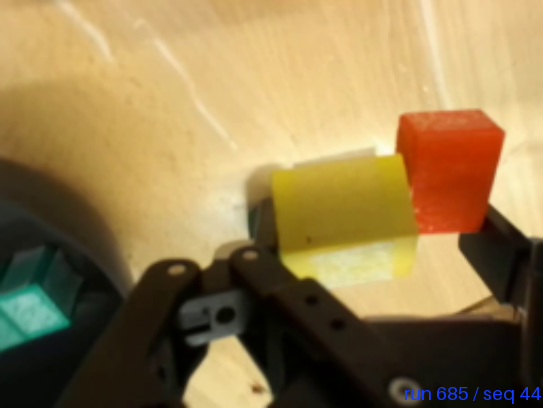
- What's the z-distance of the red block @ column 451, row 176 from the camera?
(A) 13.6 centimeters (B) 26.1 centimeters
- A
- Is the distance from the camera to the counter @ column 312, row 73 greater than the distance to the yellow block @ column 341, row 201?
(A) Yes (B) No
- A
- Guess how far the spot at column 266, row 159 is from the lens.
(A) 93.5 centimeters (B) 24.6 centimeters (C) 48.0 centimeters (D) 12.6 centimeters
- B
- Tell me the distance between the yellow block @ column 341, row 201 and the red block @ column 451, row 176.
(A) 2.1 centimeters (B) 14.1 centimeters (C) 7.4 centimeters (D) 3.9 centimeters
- D
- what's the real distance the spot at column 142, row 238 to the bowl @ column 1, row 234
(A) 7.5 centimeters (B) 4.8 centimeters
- A
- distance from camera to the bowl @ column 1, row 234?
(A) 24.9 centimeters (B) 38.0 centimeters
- A
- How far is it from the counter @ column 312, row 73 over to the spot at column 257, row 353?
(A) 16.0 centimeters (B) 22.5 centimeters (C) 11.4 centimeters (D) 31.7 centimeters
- A
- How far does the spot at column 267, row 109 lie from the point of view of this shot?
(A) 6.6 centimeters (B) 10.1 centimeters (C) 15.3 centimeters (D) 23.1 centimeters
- D
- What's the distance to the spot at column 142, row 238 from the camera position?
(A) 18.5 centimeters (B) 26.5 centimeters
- B
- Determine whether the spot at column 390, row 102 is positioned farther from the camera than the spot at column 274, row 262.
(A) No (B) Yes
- B
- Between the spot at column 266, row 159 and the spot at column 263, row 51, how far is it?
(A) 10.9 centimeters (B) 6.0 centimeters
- B
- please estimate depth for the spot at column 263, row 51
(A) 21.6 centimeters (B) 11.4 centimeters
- A
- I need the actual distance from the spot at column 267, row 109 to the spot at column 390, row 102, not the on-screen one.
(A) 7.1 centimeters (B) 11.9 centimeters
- A
